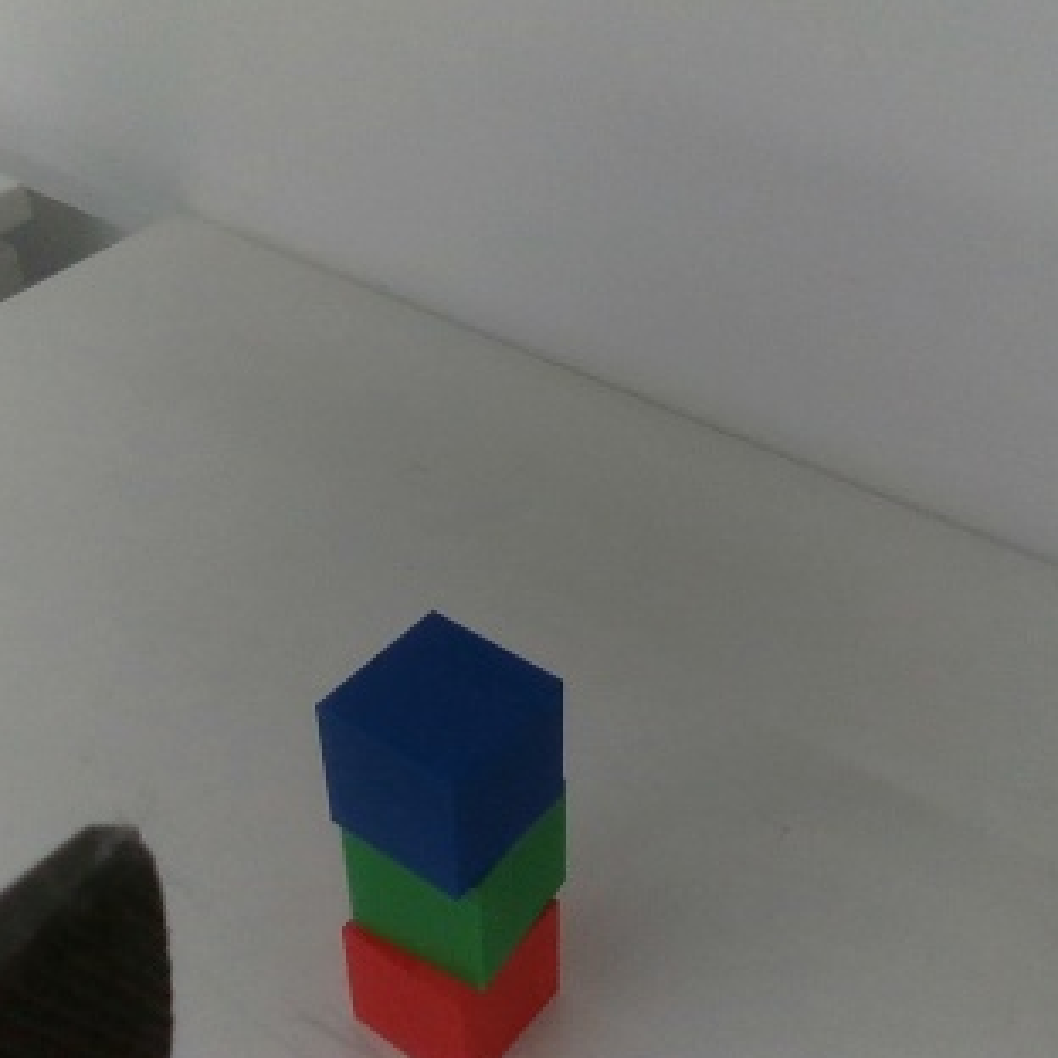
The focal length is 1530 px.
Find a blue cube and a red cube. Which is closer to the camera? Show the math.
Blue cube: at (439, 723), depth ≈ 41.9 cm
Red cube: at (456, 1025), depth ≈ 47.8 cm
Compare the depths: 41.9 < 47.8
Closer to the camera: blue cube
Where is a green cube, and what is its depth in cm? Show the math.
Pixel: (462, 930)
Edges: (354, 920), (558, 887)
Size in the image = √((558 − 354)² + (920 − 887)²) = 207 px
True size ≈ 6.5 cm
Depth = focal length × true size ÷ size in the image = 1530 × 6.5 ÷ 207 = 48.0 cm
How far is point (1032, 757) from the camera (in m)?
0.61
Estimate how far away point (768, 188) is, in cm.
68.1
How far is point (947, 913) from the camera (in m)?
0.56
